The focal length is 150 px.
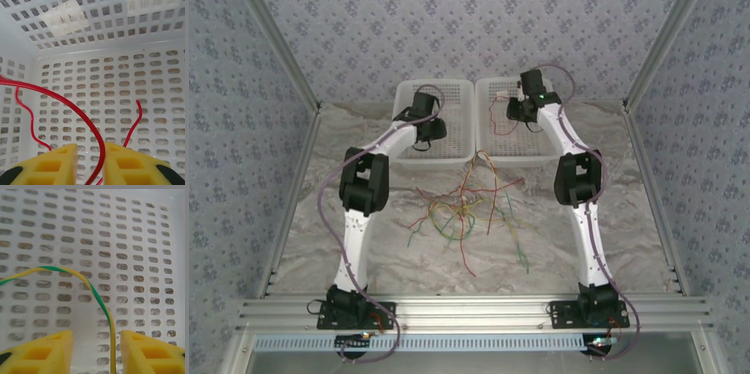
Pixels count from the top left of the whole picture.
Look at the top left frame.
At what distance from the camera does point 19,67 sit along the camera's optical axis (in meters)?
0.172

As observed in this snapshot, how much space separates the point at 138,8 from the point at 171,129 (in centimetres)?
11.1

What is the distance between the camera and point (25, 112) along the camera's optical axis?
174 mm

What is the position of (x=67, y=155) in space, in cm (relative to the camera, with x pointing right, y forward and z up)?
(-1.2, 7.4, -3.1)

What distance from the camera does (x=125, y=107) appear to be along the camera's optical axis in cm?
15.2

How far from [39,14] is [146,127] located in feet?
0.479

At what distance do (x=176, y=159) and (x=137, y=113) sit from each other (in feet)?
0.167

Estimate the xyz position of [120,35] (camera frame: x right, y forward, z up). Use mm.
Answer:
(28, 154, 58)

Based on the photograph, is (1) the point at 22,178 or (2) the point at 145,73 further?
(2) the point at 145,73

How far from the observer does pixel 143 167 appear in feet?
0.217

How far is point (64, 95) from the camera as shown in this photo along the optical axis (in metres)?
0.172

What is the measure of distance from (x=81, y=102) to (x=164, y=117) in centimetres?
8.3

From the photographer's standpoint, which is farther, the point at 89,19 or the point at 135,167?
the point at 89,19

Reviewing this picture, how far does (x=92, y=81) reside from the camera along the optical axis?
6.53 inches

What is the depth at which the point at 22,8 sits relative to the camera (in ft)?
0.428

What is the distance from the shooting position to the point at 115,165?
0.212ft

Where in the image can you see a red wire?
(64, 98)

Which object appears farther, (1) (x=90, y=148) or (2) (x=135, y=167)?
(1) (x=90, y=148)
